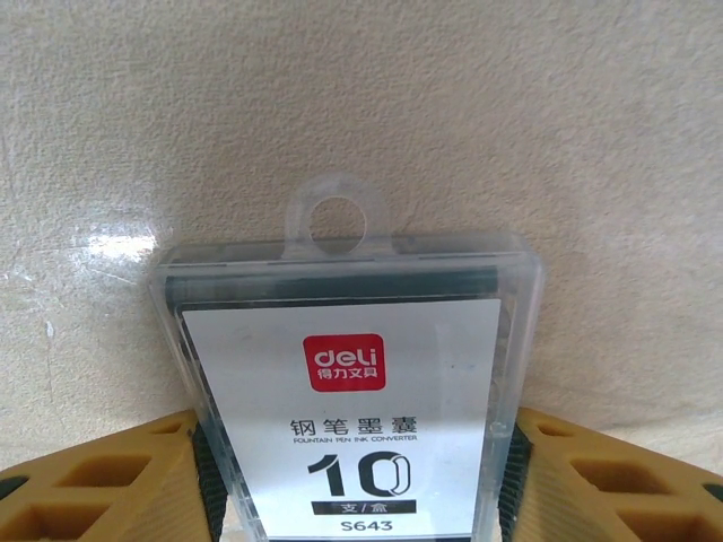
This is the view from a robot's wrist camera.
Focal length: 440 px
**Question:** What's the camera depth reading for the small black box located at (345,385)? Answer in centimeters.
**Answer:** approx. 7.1 centimetres

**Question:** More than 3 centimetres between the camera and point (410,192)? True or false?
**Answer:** true

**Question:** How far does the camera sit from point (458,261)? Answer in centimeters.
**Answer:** approx. 6.3 centimetres

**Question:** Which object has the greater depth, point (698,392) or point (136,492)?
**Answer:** point (698,392)

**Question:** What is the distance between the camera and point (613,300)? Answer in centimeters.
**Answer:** approx. 7.7 centimetres

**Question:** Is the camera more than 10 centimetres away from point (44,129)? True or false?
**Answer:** false

